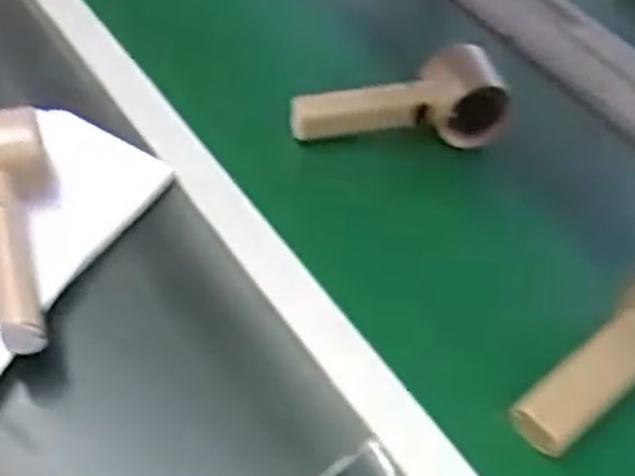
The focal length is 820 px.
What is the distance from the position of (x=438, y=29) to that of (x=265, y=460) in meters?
0.482

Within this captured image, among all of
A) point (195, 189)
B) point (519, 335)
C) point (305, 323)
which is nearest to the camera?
point (305, 323)

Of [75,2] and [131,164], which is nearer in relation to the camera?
[131,164]

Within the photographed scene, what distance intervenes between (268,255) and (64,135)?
7.15 inches

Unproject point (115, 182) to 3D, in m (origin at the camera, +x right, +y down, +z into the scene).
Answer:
(-0.143, -0.039, 0.579)

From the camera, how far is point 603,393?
46.3 cm

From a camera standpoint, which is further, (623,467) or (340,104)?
(340,104)

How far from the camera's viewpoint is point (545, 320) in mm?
635

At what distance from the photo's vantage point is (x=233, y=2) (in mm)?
1033

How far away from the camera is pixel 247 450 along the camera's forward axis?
46.8cm

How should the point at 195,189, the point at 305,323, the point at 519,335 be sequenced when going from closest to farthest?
1. the point at 305,323
2. the point at 195,189
3. the point at 519,335

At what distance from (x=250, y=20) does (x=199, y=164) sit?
0.495 metres

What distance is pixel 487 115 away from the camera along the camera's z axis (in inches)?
24.14

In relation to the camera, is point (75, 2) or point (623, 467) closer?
point (623, 467)

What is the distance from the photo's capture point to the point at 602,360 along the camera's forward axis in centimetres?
46.9

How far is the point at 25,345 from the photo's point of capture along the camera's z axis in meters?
0.455

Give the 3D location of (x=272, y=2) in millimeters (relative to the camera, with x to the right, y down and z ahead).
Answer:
(-54, -281, 994)

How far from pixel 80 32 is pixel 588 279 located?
439 millimetres

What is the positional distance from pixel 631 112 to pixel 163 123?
1.244 feet

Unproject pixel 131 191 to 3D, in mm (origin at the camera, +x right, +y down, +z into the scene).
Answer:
(-130, -33, 575)

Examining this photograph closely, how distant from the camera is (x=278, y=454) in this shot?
46.2 cm

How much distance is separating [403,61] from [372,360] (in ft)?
1.394

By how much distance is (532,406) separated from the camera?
461 mm
